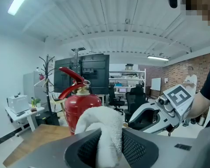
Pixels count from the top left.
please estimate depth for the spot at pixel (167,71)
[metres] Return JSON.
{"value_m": 3.2}

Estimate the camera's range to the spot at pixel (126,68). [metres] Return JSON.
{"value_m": 3.4}

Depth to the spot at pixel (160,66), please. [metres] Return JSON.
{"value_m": 3.6}

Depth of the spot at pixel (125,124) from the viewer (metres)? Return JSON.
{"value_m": 0.6}

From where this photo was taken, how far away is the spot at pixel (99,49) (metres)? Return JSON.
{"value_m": 3.3}

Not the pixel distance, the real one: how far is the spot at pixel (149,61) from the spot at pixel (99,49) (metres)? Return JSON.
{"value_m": 3.0}

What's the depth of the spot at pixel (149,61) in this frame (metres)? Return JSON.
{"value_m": 3.6}

